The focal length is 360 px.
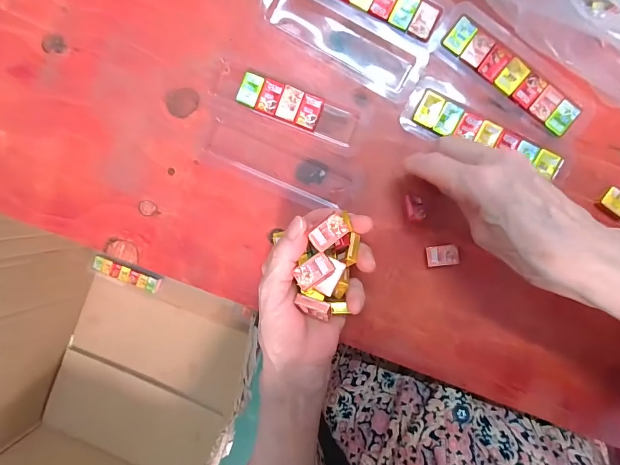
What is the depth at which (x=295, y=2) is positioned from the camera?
0.287 m

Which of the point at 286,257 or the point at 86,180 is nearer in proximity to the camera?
the point at 286,257

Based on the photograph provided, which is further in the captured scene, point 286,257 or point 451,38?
point 451,38

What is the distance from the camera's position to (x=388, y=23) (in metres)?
0.280

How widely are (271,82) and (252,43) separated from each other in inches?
1.57

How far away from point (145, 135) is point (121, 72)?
0.055 meters

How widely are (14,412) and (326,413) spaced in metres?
0.637

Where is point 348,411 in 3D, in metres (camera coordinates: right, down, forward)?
(0.041, 0.189, 0.374)

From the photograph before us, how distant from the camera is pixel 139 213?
316 millimetres

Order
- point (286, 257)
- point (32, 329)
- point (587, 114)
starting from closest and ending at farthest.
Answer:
1. point (286, 257)
2. point (587, 114)
3. point (32, 329)

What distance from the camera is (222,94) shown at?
0.301 metres

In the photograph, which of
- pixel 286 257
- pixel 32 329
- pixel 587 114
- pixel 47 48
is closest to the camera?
pixel 286 257

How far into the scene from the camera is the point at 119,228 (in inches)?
12.53

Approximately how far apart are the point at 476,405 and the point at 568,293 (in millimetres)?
182

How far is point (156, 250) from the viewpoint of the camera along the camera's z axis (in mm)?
318

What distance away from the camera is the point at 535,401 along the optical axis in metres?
0.297

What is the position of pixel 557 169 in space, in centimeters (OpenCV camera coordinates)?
(19.8, -5.0, 27.4)

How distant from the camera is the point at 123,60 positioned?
1.012ft

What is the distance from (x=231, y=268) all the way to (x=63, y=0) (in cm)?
26.6

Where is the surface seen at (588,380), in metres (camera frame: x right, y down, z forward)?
(0.238, 0.127, 0.293)

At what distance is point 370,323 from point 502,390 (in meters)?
0.126

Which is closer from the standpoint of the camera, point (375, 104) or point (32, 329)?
point (375, 104)

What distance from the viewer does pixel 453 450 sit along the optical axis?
0.983ft
